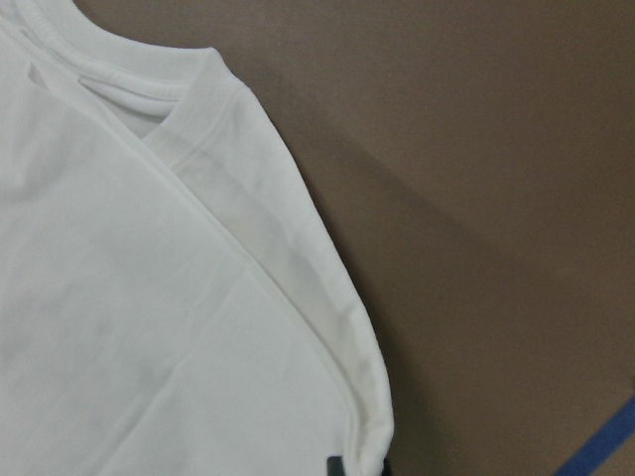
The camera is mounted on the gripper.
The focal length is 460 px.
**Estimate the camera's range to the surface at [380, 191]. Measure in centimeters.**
21.3

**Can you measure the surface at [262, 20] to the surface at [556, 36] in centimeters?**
13.7

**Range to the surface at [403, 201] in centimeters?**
21.0

